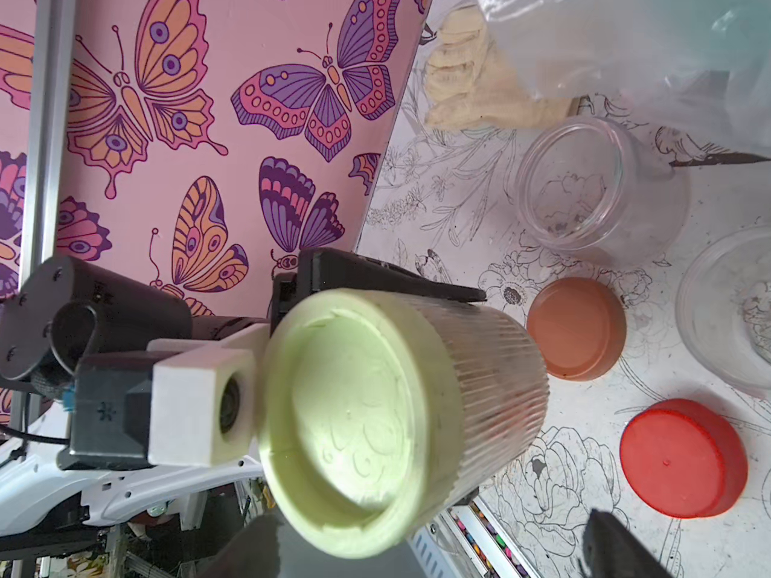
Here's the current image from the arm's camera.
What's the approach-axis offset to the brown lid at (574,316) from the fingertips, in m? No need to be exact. It's 0.24 m.
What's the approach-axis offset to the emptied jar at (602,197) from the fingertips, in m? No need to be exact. It's 0.19 m.
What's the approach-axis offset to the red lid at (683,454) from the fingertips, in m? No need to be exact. It's 0.13 m.
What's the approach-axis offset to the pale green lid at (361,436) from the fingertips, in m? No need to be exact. It's 0.03 m.
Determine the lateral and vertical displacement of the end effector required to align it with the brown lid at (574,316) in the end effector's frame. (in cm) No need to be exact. In the tool frame, pointing the fingers straight at the brown lid at (574,316) calls for a shift of 12 cm to the right and 7 cm down.
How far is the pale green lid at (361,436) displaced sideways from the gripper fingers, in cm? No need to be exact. Roughly 2 cm to the left for the pale green lid at (361,436).
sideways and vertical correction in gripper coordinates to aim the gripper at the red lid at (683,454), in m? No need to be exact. The in-plane displacement from the gripper axis to the red lid at (683,454) amounts to 0.16 m to the right and 0.11 m down.
